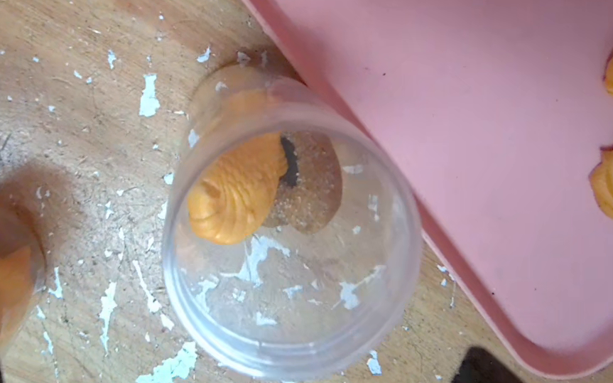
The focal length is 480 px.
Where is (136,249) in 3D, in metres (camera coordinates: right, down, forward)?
(-0.089, 0.027, 0.243)

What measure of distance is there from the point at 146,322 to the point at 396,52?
0.596 ft

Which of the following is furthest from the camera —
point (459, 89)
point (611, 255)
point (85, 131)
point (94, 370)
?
point (611, 255)

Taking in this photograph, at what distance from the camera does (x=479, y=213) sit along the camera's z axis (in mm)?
263

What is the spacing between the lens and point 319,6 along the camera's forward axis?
215mm

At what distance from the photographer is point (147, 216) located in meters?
0.238

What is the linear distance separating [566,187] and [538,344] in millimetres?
82

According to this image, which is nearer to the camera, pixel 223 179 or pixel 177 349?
pixel 223 179

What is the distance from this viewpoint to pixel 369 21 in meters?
0.221

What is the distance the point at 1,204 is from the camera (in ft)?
0.736

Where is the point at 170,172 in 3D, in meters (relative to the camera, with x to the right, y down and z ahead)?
(-0.069, -0.009, 0.232)

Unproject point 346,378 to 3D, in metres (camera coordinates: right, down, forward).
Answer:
(0.018, 0.091, 0.286)

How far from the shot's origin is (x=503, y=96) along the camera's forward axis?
24.4 cm

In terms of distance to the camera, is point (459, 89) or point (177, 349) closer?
point (459, 89)

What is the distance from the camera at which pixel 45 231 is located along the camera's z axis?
232 millimetres

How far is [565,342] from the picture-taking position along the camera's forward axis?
0.971ft

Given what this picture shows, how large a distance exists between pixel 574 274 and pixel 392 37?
153mm

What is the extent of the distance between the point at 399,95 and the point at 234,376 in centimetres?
16.5

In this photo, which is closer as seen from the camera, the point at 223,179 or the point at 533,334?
the point at 223,179

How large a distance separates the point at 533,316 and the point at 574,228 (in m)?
0.049

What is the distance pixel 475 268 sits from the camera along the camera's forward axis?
0.273 m

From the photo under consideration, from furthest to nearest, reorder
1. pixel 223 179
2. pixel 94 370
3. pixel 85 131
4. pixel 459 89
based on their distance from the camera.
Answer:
pixel 94 370 → pixel 459 89 → pixel 85 131 → pixel 223 179

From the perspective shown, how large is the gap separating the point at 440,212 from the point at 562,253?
0.068 meters
